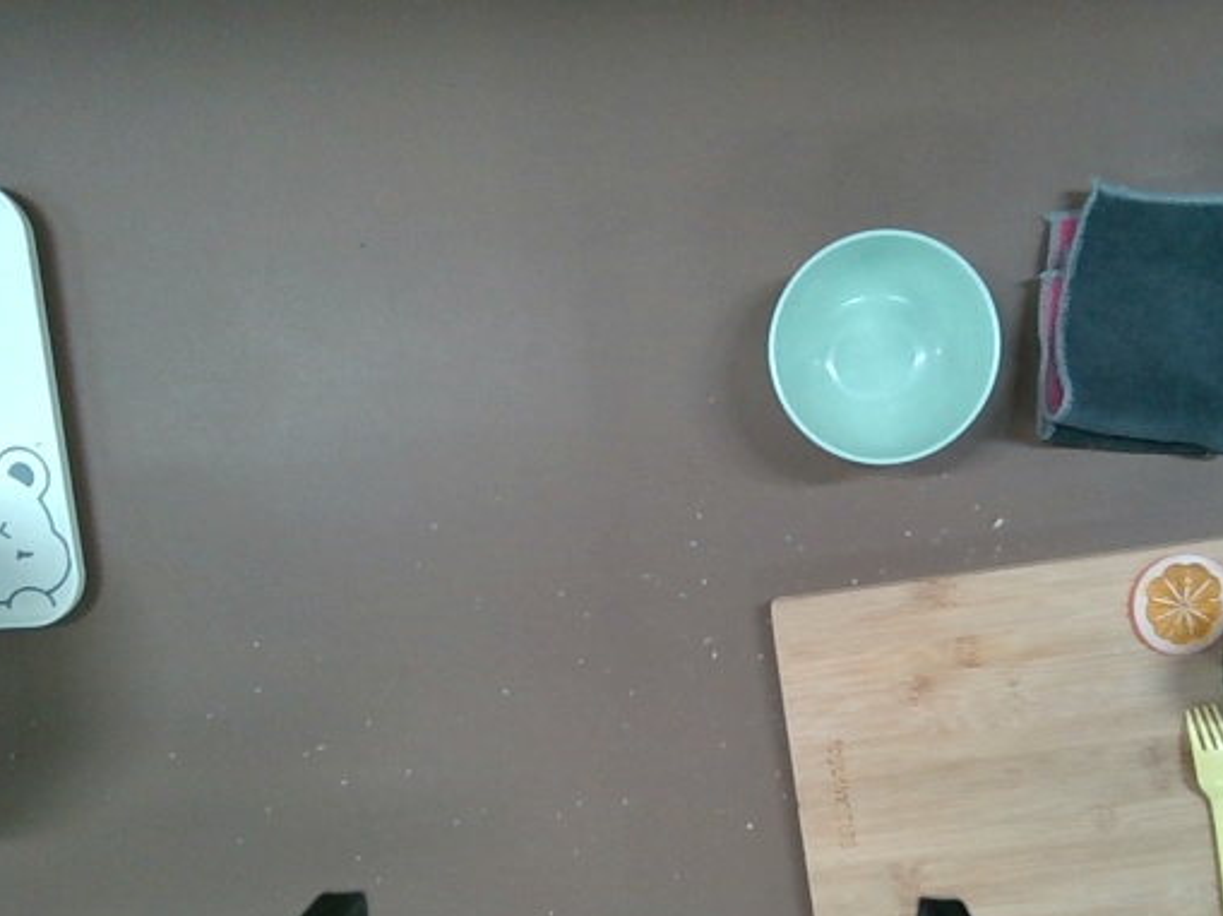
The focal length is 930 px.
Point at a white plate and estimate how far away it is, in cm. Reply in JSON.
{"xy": [10, 542], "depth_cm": 57.9}
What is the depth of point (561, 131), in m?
0.532
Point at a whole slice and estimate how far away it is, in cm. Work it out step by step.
Pixel: (1183, 595)
Edge pixels: (1182, 554), (1182, 652)
Size in pixels = 652 - 554 = 98 px
Physical size: about 5.7 cm
Distance from the camera = focal length * physical size / size in pixels = 930 * 5.7 / 98 = 54.1 cm
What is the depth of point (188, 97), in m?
0.541
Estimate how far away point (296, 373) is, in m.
0.559
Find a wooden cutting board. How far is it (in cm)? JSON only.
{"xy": [991, 758], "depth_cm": 54.8}
